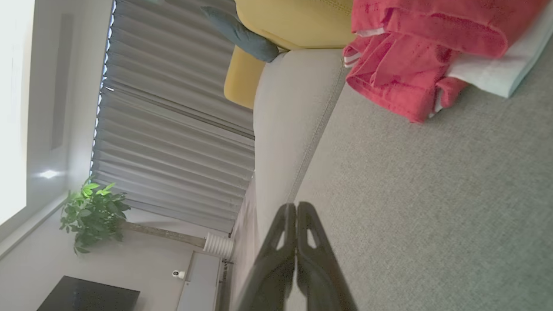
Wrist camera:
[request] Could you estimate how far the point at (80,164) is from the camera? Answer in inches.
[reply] In this image, the depth of the point at (80,164) is roughly 152.4in.
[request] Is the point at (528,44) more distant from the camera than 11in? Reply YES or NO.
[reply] NO
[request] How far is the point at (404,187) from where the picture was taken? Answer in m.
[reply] Seen from the camera, the point at (404,187) lies at a depth of 0.198m.
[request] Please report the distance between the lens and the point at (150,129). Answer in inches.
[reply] From the viewpoint of this photo, the point at (150,129) is 151.7in away.
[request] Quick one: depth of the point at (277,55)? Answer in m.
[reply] The point at (277,55) sits 1.941m from the camera.
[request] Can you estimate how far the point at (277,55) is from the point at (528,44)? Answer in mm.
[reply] From the point at (528,44) to the point at (277,55) it is 1896mm.
